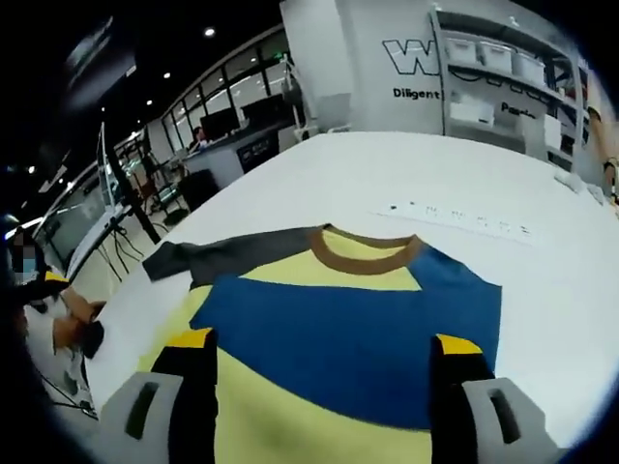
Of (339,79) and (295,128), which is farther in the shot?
(295,128)

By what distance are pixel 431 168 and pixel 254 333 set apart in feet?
1.501

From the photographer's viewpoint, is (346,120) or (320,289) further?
(346,120)

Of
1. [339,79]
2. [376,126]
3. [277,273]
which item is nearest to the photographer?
[277,273]

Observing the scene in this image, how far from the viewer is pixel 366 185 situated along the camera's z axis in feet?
1.222

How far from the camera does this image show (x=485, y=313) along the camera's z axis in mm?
136

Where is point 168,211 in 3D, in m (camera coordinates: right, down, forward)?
(-2.696, -0.557, 2.859)

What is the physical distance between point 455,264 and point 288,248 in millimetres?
203

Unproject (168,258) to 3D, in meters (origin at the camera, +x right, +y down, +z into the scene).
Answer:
(-0.289, 0.030, 0.309)

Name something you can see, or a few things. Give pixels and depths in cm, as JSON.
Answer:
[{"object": "garment", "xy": [338, 330], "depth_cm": 16.6}, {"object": "white power strip", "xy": [455, 219], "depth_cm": 24.8}]

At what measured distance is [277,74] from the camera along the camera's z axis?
8.111 feet

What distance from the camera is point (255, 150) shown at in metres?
1.885

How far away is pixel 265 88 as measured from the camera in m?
2.687

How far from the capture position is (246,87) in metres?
2.797

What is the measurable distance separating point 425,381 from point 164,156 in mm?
6961

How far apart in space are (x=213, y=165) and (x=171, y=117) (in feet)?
15.112

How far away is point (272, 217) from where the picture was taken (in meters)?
0.347

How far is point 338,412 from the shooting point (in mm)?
112
